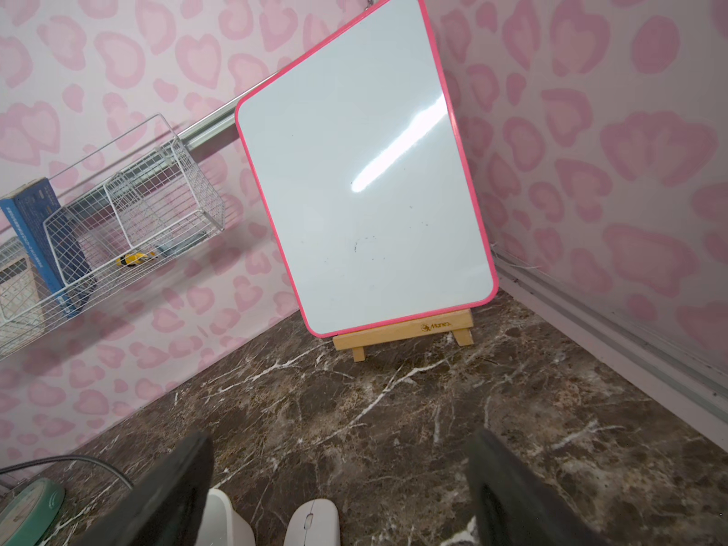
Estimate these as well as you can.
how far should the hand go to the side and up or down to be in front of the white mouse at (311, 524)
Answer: Just 24 mm left and 258 mm down.
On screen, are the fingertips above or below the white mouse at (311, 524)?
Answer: The fingertips appear above the white mouse at (311, 524) in the camera image.
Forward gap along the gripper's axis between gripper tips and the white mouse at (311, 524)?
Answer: 107 mm.
